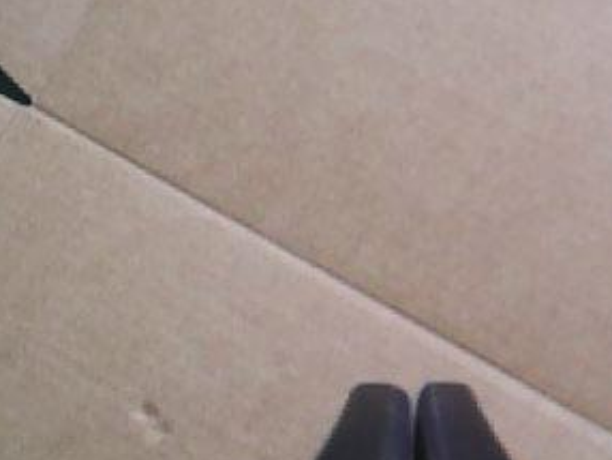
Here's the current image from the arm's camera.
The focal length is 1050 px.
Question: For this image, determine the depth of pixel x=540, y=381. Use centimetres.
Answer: 30 cm from the camera.

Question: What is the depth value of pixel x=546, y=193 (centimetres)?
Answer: Somewhere near 30 cm.

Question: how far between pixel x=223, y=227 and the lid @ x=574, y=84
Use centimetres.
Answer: Estimated: 11 cm.

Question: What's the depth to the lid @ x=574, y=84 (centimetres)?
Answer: That's 31 cm.

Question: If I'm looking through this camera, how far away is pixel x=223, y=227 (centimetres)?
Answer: Estimated at 31 cm.

